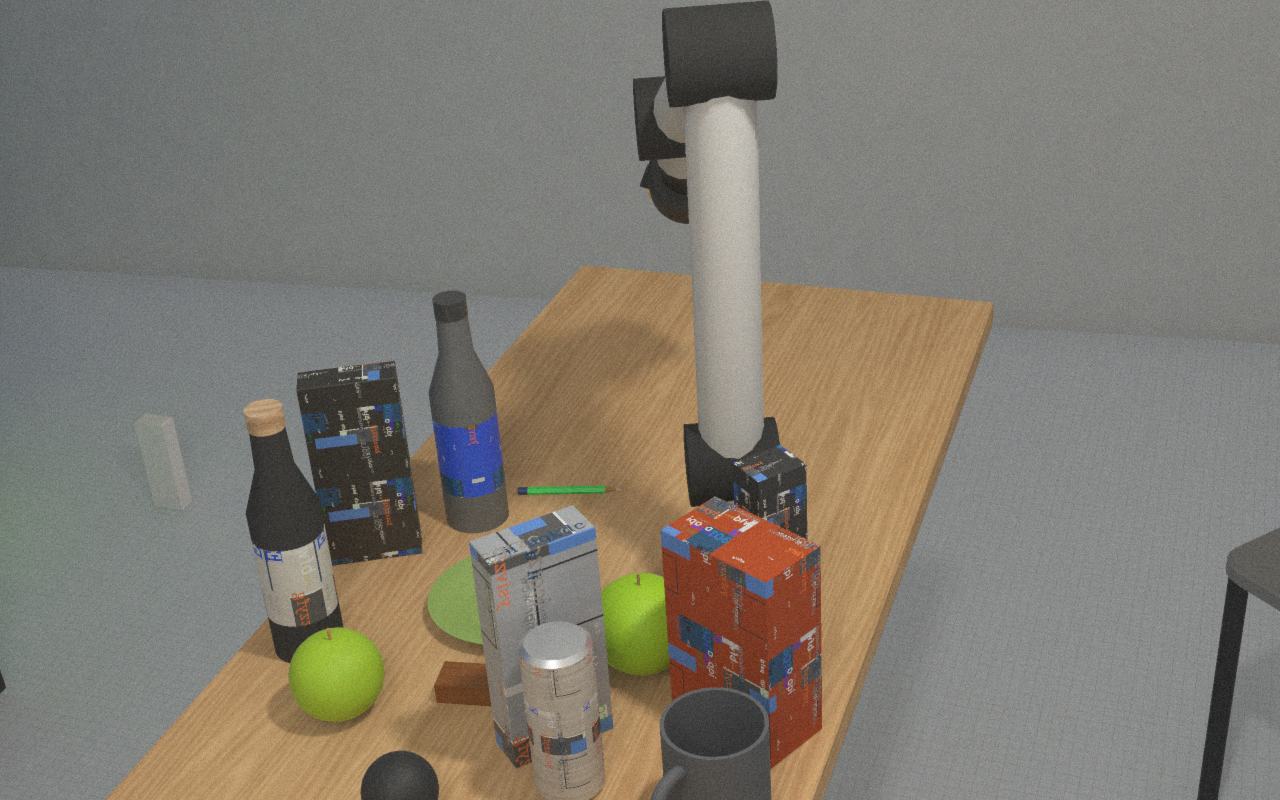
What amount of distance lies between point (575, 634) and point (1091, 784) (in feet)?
5.038

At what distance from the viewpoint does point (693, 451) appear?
1.311 m

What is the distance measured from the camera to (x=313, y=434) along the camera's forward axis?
4.633ft

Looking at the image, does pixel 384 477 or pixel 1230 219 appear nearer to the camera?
pixel 384 477

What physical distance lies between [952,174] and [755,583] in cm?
264.0

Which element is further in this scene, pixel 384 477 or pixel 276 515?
pixel 384 477

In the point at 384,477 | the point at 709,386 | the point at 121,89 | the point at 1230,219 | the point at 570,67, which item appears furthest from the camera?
the point at 121,89

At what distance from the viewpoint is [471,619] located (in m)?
1.387

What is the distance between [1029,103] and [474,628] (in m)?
2.491

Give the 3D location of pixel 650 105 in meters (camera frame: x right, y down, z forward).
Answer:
(0.009, -0.245, 1.335)

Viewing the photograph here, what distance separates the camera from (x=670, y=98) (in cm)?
114.2

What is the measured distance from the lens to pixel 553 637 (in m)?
1.145

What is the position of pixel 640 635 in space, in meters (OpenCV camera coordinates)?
(0.000, 0.186, 1.268)

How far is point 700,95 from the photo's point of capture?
1.138 meters

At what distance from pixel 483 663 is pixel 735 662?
0.254 meters

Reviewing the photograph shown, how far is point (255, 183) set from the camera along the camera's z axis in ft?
13.501

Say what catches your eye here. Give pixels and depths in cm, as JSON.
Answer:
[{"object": "box", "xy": [360, 461], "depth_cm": 143.2}]

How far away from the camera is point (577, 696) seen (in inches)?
44.78
